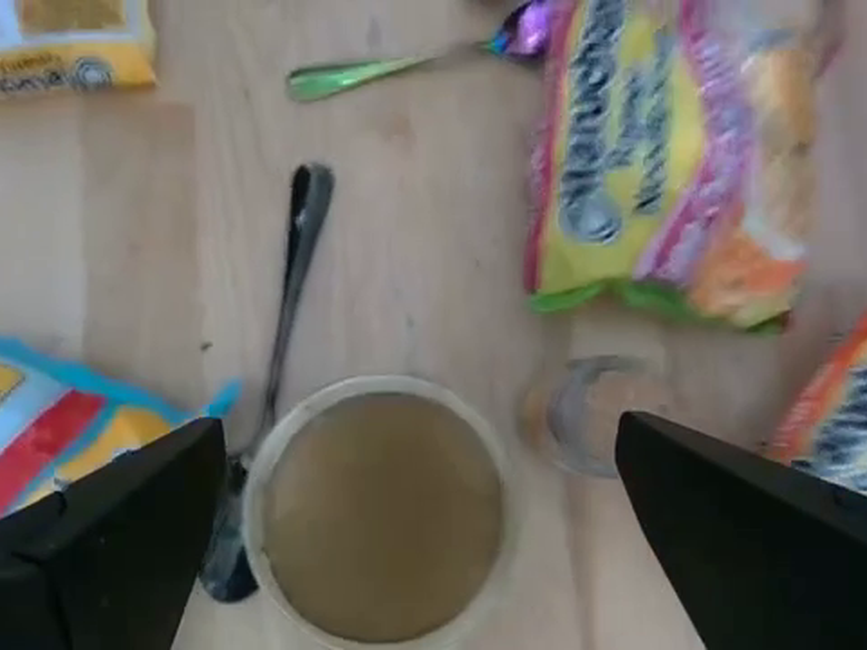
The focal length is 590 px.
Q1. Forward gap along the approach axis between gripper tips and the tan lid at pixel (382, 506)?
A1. 0.007 metres

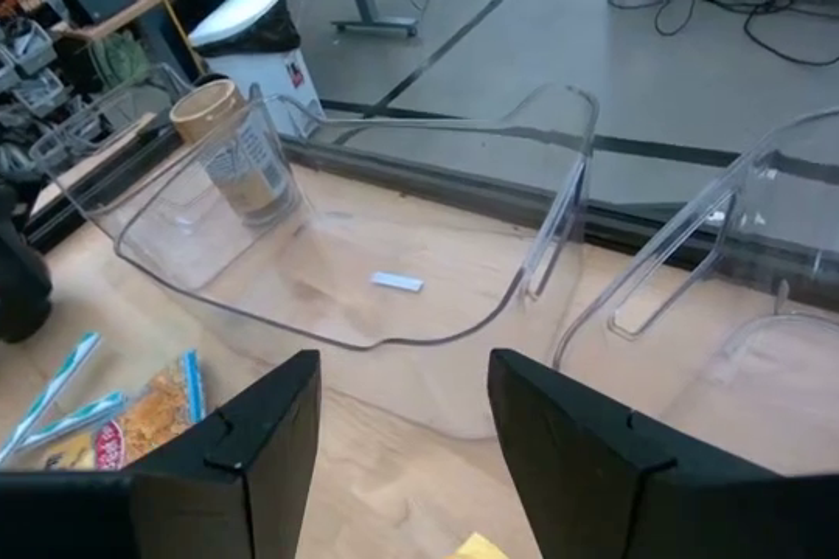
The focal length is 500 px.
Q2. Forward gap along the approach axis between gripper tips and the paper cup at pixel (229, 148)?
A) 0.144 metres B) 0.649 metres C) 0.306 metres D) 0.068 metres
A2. C

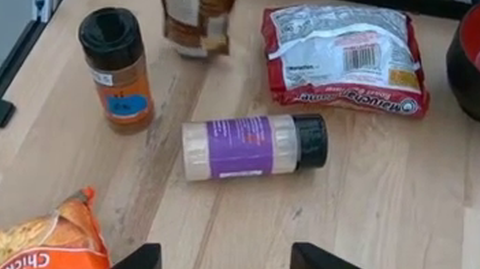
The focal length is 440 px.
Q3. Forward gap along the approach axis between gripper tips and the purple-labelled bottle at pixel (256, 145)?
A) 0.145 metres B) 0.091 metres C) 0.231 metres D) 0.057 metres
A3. C

